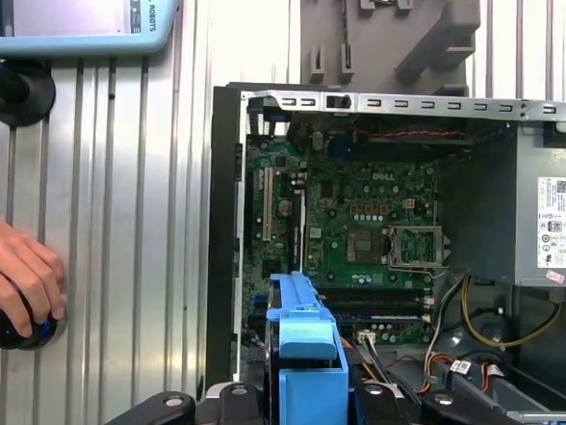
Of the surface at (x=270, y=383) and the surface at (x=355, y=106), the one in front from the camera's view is the surface at (x=270, y=383).
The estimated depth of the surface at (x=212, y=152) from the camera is 29.8 cm.
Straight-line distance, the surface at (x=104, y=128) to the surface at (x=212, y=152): 24.5 cm.
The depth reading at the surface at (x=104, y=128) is 46.9 cm.
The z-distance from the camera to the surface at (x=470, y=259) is 39.6 cm.
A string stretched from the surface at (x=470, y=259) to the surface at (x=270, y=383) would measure 33.6 cm.
